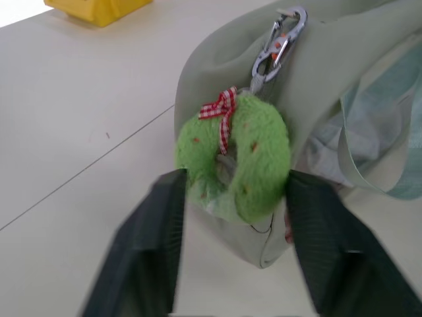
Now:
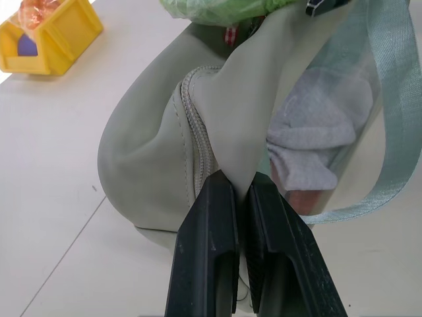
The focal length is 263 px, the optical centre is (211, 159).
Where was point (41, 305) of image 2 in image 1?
[30, 222]
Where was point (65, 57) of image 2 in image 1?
[111, 12]
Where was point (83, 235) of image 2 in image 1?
[89, 172]
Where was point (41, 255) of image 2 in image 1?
[41, 179]
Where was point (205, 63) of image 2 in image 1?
hidden
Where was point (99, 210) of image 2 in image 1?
[111, 154]
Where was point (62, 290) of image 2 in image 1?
[55, 215]
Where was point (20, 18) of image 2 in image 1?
out of view
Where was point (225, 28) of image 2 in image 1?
hidden
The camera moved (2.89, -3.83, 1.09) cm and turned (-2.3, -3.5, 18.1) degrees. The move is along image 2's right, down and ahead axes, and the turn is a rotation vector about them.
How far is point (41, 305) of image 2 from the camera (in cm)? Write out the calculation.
Match in image 1: (30, 222)
Lens distortion: small
With the camera's turn undone = (30, 222) rotated by (2.3, 3.5, -18.1) degrees = (80, 257)
Shift in y = 257 − 305 = -48 px
Pixels from centre = 257 − 159 = 98 px
Depth = (focal length × move down − pixels from centre × move ahead) / shift = (263 × (-3.83) − 98 × 1.09) / (-48) = (-1007.29 − 106.82) / (-48) = -1114.11 / (-48) = 23.2 cm
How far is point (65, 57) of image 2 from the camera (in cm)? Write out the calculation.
Match in image 1: (111, 12)
Lens distortion: small
With the camera's turn undone = (111, 12) rotated by (2.3, 3.5, -18.1) degrees = (85, 38)
Shift in x = 85 − 65 = 20 px
Pixels from centre = 85 − 211 = -126 px
Depth = (focal length × move right − pixels from centre × move ahead) / shift = (263 × 2.89 − (-126) × 1.09) / 20 = (760.07 − (-137.34)) / 20 = 897.41 / 20 = 44.9 cm
